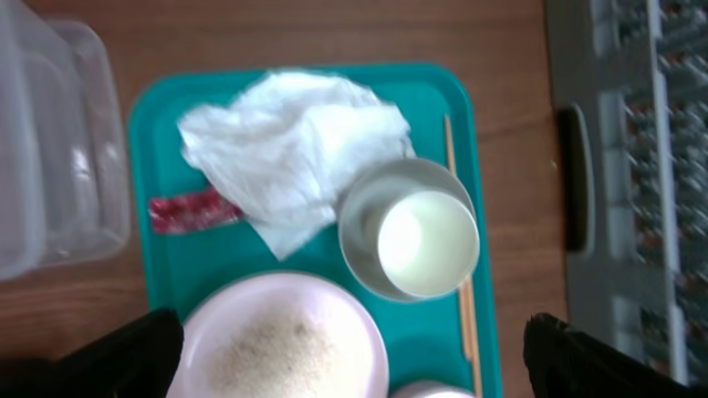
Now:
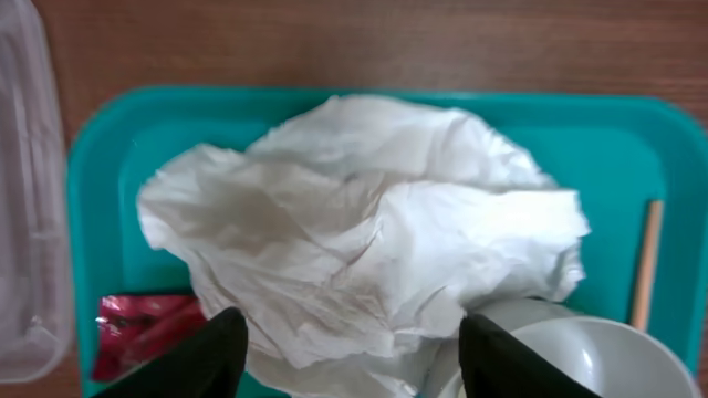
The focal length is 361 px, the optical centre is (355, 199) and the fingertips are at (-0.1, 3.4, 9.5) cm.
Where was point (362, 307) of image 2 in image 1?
[300, 169]
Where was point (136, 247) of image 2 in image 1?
[167, 170]
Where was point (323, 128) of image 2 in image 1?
[268, 89]
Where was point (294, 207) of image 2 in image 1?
[258, 129]
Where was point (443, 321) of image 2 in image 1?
[344, 179]
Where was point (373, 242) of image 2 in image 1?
[301, 137]
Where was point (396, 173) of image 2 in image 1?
[309, 105]
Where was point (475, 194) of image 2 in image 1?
[348, 108]
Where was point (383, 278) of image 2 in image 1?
[309, 155]
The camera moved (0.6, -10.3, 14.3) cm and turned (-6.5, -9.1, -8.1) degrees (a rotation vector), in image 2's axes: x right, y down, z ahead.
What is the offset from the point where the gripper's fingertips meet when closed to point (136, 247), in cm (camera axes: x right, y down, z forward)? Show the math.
Match in image 1: (167, 170)
Lens distortion: small
Without the rotation = (167, 170) rotated by (6.5, 9.1, 8.1) degrees = (240, 110)
Parallax in y = 110 - 247 = -137 px
Pixels from centre = 110 - 199 = -89 px
Depth = (focal length * move down - pixels from centre * move ahead) / parallax = (361 * (-10.3) - (-89) * 14.3) / (-137) = (-3718.3 - (-1272.7)) / (-137) = -2445.6 / (-137) = 17.9 cm
Right of the camera = (x - centre x) * depth / focal length = (136 - 355) * 17.9 / 361 = -10.9 cm
Down from the camera = (y - centre y) * depth / focal length = (247 - 199) * 17.9 / 361 = 2.4 cm
Offset = (right, down, depth) - fingertips = (-10.9, 2.4, 17.9) - (-0.1, 3.4, 9.5) = (-10.8, -1.0, 8.4) cm
Is that point where the fingertips would close? no
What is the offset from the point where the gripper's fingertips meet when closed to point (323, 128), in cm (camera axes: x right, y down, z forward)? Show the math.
Match in image 1: (268, 89)
Lens distortion: small
Without the rotation = (268, 89) rotated by (6.5, 9.1, 8.1) degrees = (344, 38)
Parallax in y = 38 - 128 = -90 px
Pixels from centre = 38 - 199 = -161 px
Depth = (focal length * move down - pixels from centre * move ahead) / parallax = (361 * (-10.3) - (-161) * 14.3) / (-90) = (-3718.3 - (-2302.3)) / (-90) = -1416 / (-90) = 15.7 cm
Right of the camera = (x - centre x) * depth / focal length = (323 - 355) * 15.7 / 361 = -1.4 cm
Down from the camera = (y - centre y) * depth / focal length = (128 - 199) * 15.7 / 361 = -3.1 cm
Offset = (right, down, depth) - fingertips = (-1.4, -3.1, 15.7) - (-0.1, 3.4, 9.5) = (-1.3, -6.5, 6.2) cm
Is that point where the fingertips would close? no
